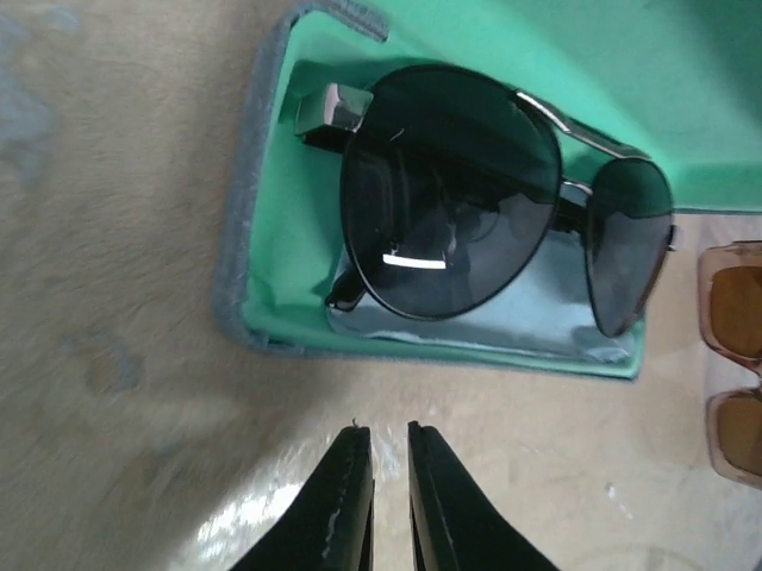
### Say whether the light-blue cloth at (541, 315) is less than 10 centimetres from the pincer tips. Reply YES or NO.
YES

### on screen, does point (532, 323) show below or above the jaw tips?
above

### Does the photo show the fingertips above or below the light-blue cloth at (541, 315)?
below

